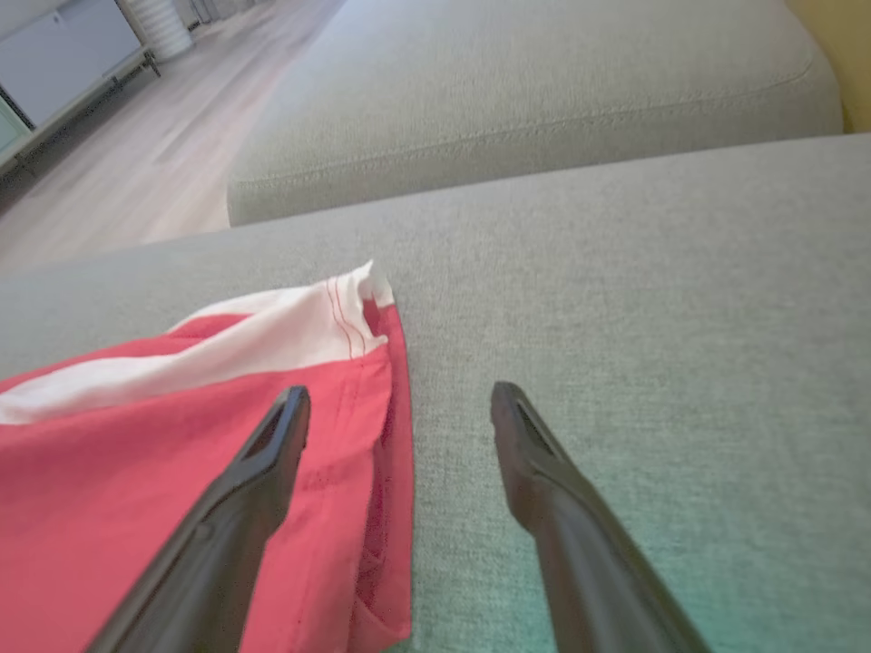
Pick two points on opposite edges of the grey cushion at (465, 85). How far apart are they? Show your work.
Actual span ≈ 49.0 cm
Opposite edges: (261, 117), (807, 33)
Span in the image = √((807 - 261)² + (117 - 33)²) = 552 px
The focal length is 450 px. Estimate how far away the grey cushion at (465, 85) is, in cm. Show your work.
Depth = focal length · actual span / span in the image = 450 · 49.0 / 552 = 39.9 cm
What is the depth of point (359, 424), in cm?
14.6
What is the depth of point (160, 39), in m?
2.634
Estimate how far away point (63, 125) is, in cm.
245.8
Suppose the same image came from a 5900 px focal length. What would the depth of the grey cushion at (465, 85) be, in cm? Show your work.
Depth = focal length · actual span / span in the image = 5900 · 49.0 / 552 = 523.7 cm
